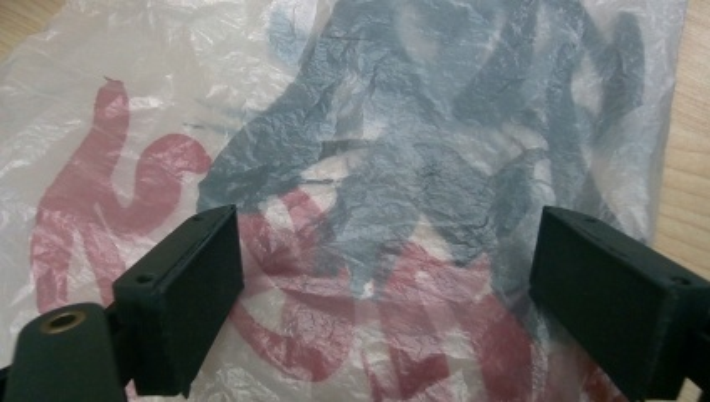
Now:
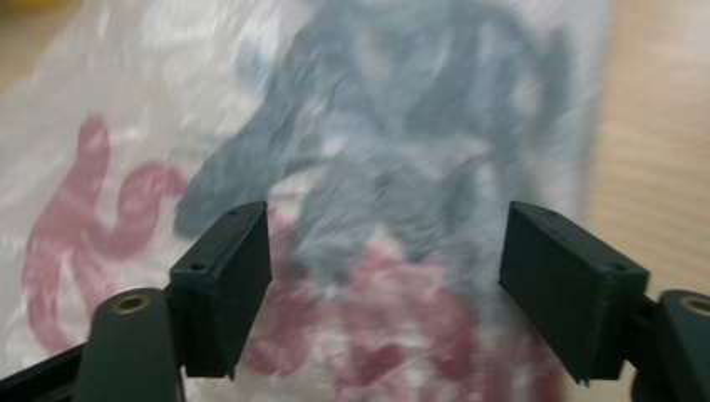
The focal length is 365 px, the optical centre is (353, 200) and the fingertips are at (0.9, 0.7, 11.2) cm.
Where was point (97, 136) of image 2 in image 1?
[116, 100]
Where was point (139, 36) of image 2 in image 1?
out of view
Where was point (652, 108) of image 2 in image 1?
out of view
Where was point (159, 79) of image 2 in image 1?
[186, 42]
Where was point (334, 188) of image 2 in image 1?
[373, 176]
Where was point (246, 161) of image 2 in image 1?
[277, 141]
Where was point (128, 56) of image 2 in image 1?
[152, 14]
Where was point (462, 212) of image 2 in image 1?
[515, 212]
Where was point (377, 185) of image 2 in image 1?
[421, 176]
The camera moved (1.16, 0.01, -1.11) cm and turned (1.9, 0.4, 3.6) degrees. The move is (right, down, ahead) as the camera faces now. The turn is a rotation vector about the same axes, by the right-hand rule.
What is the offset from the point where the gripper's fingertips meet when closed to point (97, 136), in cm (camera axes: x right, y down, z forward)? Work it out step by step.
In image 1: (116, 100)
Lens distortion: small
Corrected for the turn = (116, 100) rotated by (-1.9, -0.4, -3.6) degrees = (109, 128)
Shift in x = 109 − 97 = 12 px
Pixels from centre = 109 − 353 = -244 px
Depth = (focal length × move right − pixels from centre × move ahead) ÷ shift = (365 × 1.16 − (-244) × (-1.11)) ÷ 12 = (423.4 − 270.84) ÷ 12 = 152.56 ÷ 12 = 12.7 cm
Right of the camera = (x − centre x) × depth ÷ focal length = (97 − 353) × 12.7 ÷ 365 = -8.9 cm
Down from the camera = (y − centre y) × depth ÷ focal length = (136 − 200) × 12.7 ÷ 365 = -2.2 cm
From the fingertips = (right, down, depth) − fingertips = (-8.9, -2.2, 12.7) − (0.9, 0.7, 11.2) = (-9.8, -2.9, 1.5) cm
Is that point where the fingertips would close? no
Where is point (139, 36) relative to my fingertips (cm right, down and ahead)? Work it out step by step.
In image 1: out of view, so can't triangulate
Depth by eye ≈ 15.4 cm
Right of the camera = (x − centre x) × depth ÷ focal length = (139 − 353) × 15.4 ÷ 365 = -9.0 cm
Down from the camera = (y − centre y) × depth ÷ focal length = (36 − 200) × 15.4 ÷ 365 = -6.9 cm
From the fingertips = (right, down, depth) − fingertips = (-9.0, -6.9, 15.4) − (0.9, 0.7, 11.2) = (-9.9, -7.6, 4.2) cm
Is that point where the fingertips would close? no
